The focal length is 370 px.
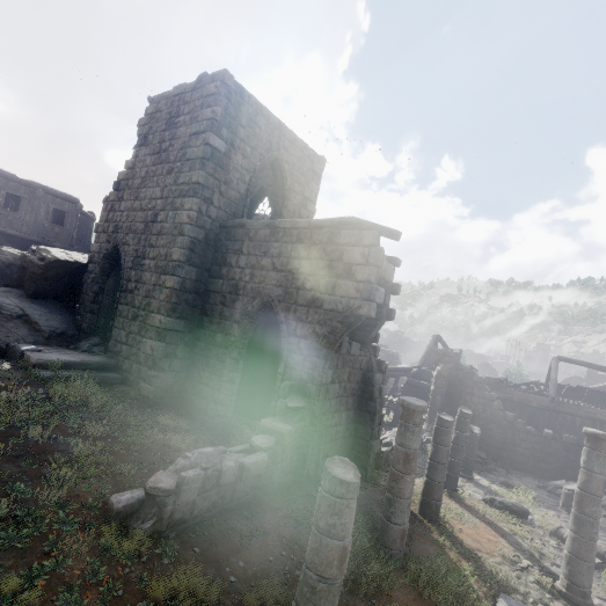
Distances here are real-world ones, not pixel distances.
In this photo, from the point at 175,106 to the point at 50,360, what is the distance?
9.25m

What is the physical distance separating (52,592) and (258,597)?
271 centimetres

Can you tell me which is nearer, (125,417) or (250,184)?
(125,417)

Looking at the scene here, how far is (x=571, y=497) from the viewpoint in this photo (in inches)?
566

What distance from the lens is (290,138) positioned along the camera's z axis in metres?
14.4

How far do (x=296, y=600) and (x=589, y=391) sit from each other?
33609 mm

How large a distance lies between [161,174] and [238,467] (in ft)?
33.3

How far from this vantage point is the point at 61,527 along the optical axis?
5.14 m

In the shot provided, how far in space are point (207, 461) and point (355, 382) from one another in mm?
5773

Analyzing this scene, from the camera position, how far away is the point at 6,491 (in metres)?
5.48

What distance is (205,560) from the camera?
19.0ft

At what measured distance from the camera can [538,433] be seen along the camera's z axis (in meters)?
19.6

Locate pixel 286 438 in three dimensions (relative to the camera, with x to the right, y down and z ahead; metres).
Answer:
(-0.36, 3.02, 8.25)

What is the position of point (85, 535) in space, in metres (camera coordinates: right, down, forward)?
(-3.02, 3.23, 5.16)

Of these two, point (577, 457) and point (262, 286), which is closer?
point (262, 286)

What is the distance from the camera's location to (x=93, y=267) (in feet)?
47.6

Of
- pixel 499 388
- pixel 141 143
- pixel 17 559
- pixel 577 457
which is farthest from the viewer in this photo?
pixel 499 388

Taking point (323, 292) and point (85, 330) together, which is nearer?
point (323, 292)

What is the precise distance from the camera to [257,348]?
14.5m

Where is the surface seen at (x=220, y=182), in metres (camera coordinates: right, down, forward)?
(-2.66, -3.91, 12.07)

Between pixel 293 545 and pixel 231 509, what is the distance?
1340 millimetres

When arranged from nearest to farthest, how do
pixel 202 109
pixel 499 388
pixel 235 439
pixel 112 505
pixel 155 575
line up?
pixel 155 575 < pixel 112 505 < pixel 235 439 < pixel 202 109 < pixel 499 388

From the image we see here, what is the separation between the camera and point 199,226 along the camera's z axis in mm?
11651
